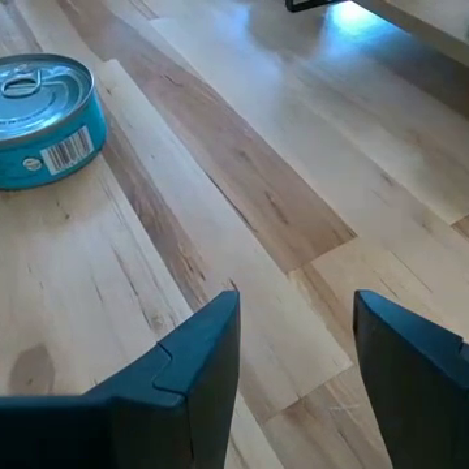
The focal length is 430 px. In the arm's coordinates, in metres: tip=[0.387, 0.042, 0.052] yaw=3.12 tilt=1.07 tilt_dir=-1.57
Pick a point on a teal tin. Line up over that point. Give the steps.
Teal tin: pixel (13, 115)
Where the gripper would land: (298, 398)
Gap right in the image ≈ -0.139 m
Gap up in the image ≈ 0.126 m
Image right, in the arm's axes = (cos(yaw), sin(yaw)) = (cos(3.12), sin(3.12)) = (-1.000, 0.022)
Image up, in the arm's axes = (-sin(yaw), cos(yaw)) = (-0.022, -1.000)
Move = gap right · image right + gap up · image up = -0.139 · (-1.000, 0.022) + 0.126 · (-0.022, -1.000) = (0.136, -0.129) m
New position = tip + move = (0.387, 0.042) + (0.136, -0.129) = (0.523, -0.087) m
Distance to move = √(0.136² + (-0.129)²) = 0.187 m
Lined up before moving (within 0.02 m)? 0.187 ≥ 0.02, so no
